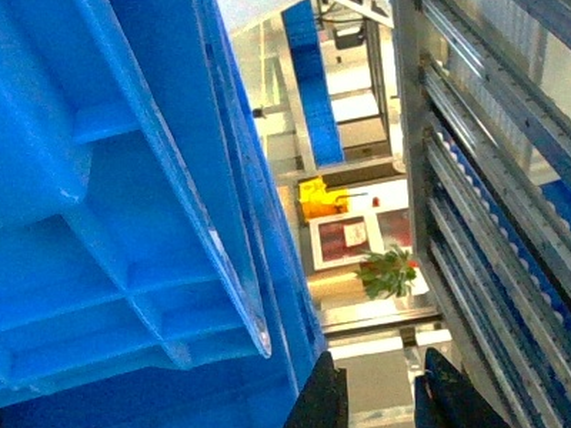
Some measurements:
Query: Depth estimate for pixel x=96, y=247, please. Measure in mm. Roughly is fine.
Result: 139 mm
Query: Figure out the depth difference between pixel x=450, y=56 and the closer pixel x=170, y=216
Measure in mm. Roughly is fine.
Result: 808 mm
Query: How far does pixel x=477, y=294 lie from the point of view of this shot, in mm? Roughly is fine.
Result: 1073 mm
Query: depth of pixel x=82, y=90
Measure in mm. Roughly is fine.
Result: 116 mm
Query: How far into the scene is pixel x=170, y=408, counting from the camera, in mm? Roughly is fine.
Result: 297 mm
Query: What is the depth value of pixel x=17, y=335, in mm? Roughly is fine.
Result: 171 mm
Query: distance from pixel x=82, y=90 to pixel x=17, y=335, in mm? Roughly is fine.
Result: 90 mm
